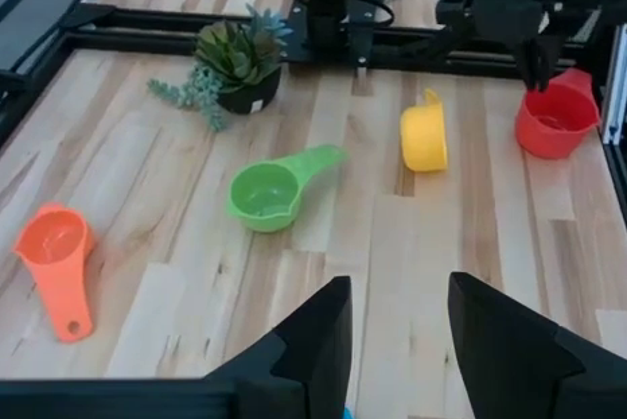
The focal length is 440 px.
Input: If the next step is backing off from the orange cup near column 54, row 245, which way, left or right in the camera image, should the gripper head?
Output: right
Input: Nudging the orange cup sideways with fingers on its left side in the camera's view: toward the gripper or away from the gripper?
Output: toward the gripper
